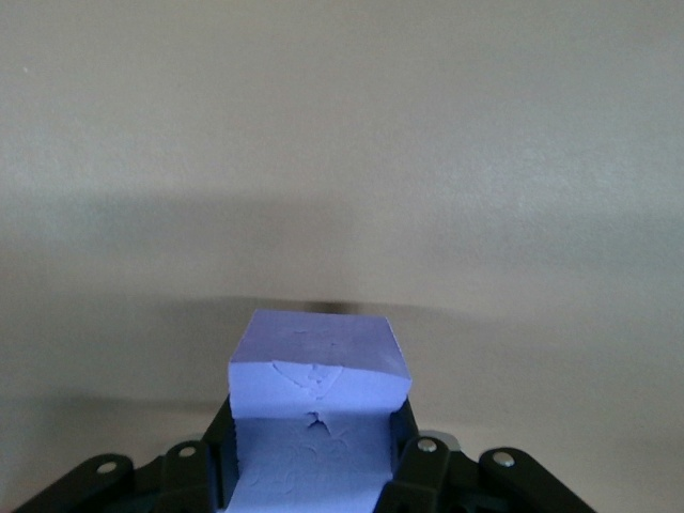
Checking: how far is the spot at (348, 174) from my camera right now, in millimeters?
219
Estimate depth: the spot at (286, 317). I need it in millimeters.
177
From the camera, how far is the spot at (592, 497), in millimeters?
242
What's the camera depth reading for the spot at (254, 212), in millimeters?
221
